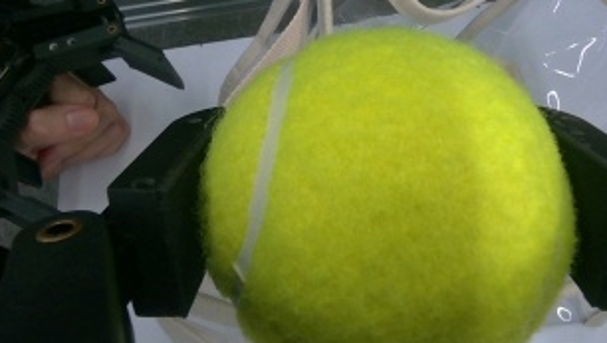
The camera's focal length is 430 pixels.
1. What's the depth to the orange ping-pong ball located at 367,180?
Not in the image.
